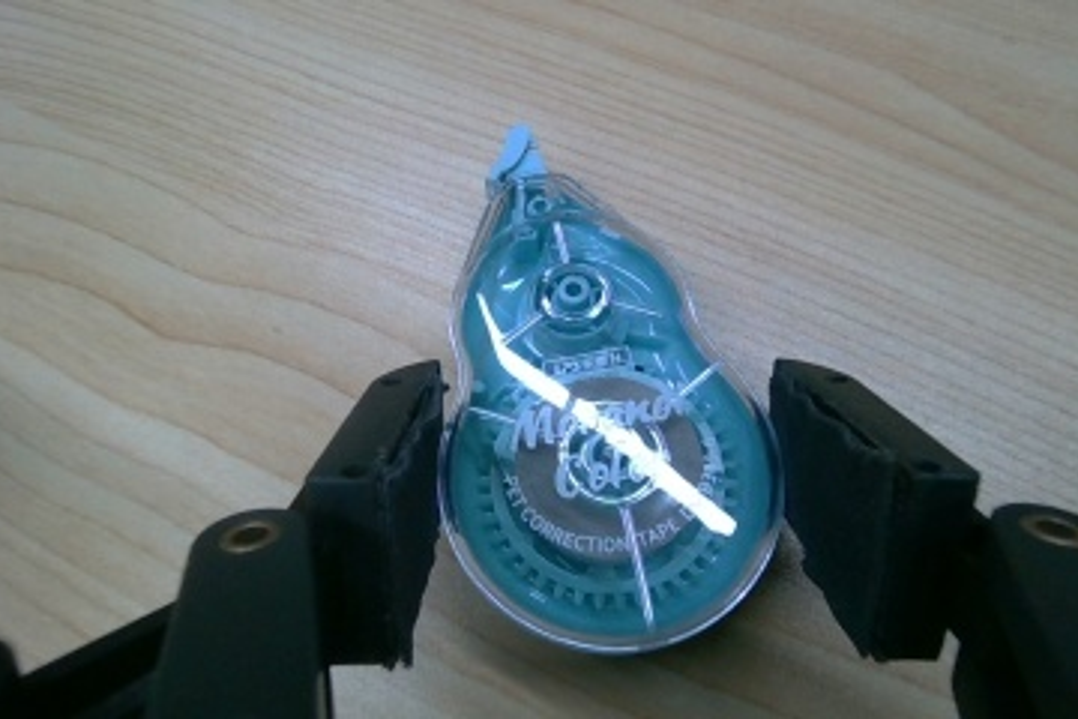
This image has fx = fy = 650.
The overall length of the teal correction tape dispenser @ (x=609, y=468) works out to 56mm.
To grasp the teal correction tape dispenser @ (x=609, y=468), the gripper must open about 39mm.
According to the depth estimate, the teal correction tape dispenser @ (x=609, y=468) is 77mm from the camera.
